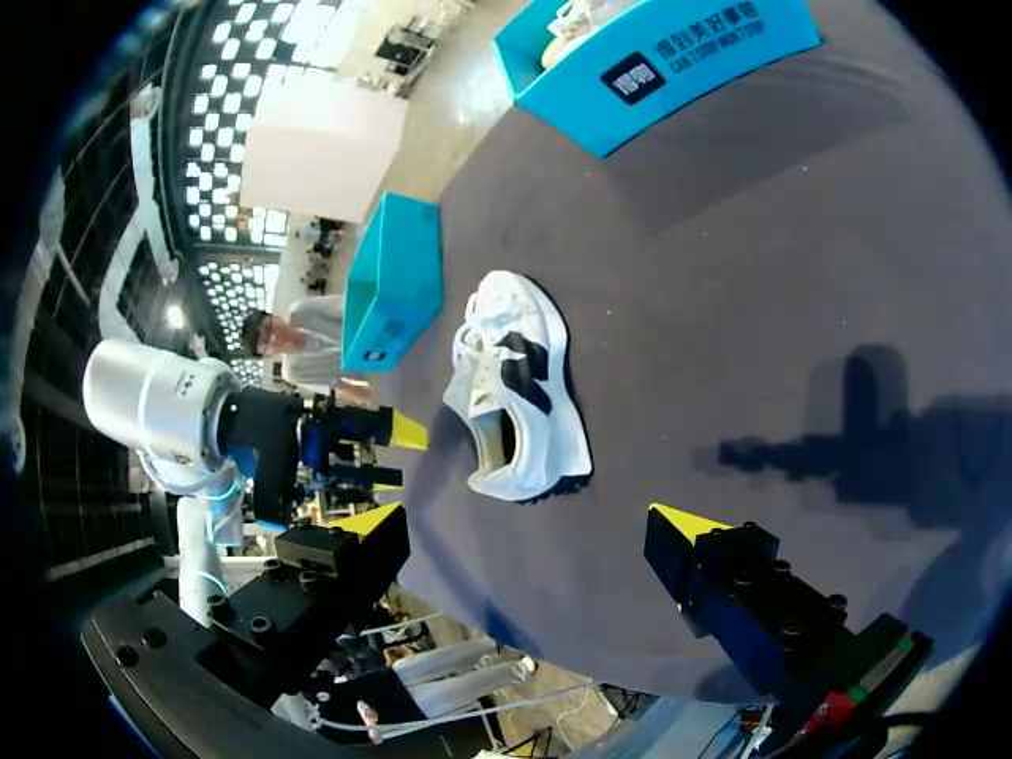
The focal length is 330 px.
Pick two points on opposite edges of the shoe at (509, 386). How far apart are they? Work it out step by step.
Actual size ≈ 13.6 cm
Edges: (443, 399), (563, 376)
Size in pixels = √((563 − 443)² + (399 − 376)²) = 122 px
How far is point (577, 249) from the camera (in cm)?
37.1
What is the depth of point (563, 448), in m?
0.34
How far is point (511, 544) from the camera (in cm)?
44.9
